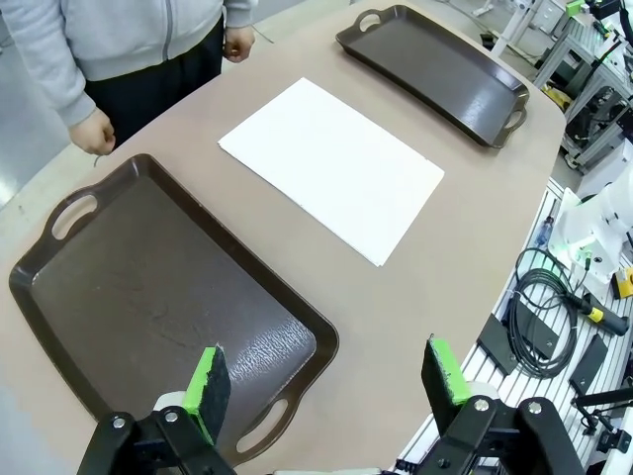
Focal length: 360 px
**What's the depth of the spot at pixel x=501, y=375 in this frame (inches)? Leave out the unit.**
22.8

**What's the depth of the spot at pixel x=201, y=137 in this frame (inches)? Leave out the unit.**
20.6

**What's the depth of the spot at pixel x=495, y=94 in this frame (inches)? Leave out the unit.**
26.5

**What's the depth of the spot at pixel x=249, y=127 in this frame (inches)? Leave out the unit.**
21.4

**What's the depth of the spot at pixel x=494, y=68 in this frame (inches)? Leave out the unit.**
27.2

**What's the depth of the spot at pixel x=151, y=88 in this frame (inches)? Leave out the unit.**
24.5

